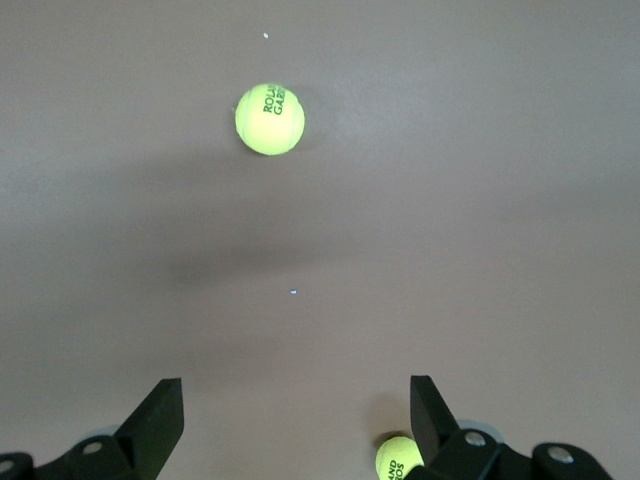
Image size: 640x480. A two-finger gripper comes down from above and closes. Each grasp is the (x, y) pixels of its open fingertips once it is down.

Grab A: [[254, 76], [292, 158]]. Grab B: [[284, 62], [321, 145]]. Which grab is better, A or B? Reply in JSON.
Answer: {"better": "A", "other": "slips"}

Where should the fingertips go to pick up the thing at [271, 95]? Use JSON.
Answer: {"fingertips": [[250, 159], [292, 81]]}

